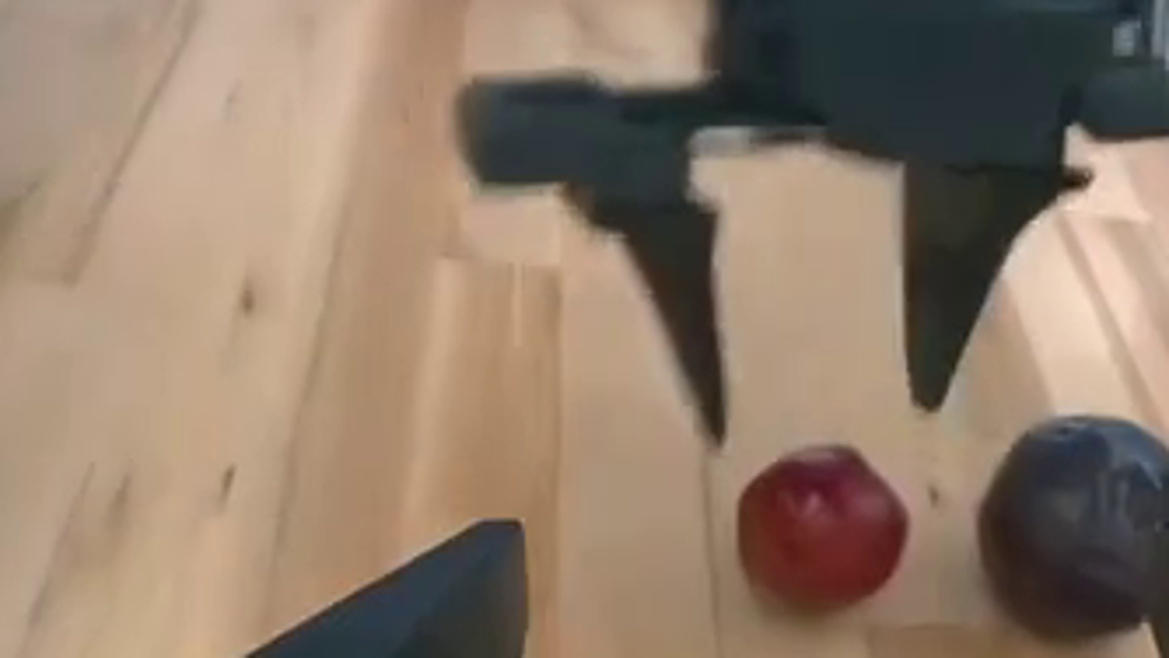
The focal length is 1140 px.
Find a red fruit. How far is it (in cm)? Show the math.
Location: (824, 509)
Edges: (748, 566), (895, 492)
Apparent size = √((895 - 748)² + (566 - 492)²) = 165 px
Actual size ≈ 4.6 cm
Distance = focal length · actual size / apparent size = 1140 · 4.6 / 165 = 31.8 cm
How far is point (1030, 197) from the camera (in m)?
0.285
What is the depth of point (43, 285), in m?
0.359
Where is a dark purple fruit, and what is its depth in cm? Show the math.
Location: (1086, 502)
Edges: (1032, 631), (1123, 423)
Apparent size = √((1123 - 1032)² + (631 - 423)²) = 227 px
Actual size ≈ 6.5 cm
Distance = focal length · actual size / apparent size = 1140 · 6.5 / 227 = 32.6 cm
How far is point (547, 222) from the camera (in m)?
0.430
